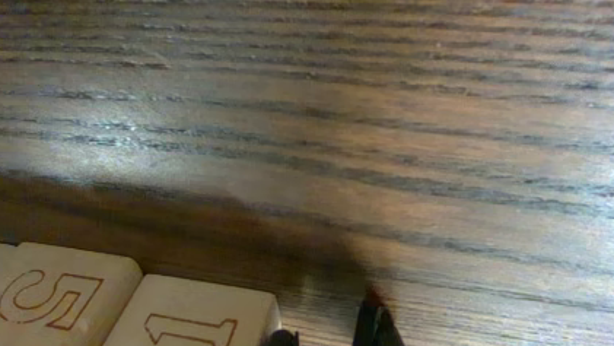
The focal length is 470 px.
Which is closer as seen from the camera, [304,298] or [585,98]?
[585,98]

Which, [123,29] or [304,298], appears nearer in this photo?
[123,29]

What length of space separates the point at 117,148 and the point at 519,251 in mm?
70

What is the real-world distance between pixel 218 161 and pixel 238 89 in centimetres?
1.5

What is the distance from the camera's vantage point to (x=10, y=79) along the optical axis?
0.078 meters

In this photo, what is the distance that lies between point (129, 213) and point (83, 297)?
0.019 m

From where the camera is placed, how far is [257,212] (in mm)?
84

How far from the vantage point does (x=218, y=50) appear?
6.7 cm

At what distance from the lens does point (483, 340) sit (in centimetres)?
9.1

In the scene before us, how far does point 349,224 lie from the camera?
3.16 inches

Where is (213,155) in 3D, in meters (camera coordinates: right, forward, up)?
(-0.015, 0.078, 0.003)

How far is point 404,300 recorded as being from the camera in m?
0.089

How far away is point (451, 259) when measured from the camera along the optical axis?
8.0cm

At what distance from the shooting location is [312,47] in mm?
63

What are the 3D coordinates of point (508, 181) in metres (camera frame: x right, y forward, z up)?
(0.029, 0.069, -0.001)

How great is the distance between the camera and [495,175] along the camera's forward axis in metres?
0.069

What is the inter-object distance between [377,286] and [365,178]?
25 millimetres

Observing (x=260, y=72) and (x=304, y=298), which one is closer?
(x=260, y=72)

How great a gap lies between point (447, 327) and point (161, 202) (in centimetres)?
6.0

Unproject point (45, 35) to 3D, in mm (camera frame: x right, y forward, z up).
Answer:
(-39, 71, 21)
